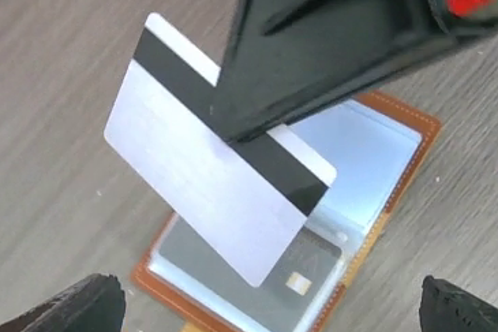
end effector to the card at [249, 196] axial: 4 cm.
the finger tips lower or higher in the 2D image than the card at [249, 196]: Lower.
